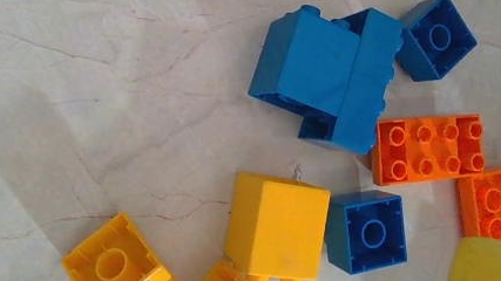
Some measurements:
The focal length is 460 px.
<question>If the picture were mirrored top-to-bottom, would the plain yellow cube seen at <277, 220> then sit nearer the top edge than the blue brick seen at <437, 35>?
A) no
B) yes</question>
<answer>B)</answer>
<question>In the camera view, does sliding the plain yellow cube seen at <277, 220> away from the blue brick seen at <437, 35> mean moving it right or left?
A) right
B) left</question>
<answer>B)</answer>
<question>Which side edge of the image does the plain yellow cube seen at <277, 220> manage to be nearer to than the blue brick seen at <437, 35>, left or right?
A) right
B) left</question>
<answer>B)</answer>
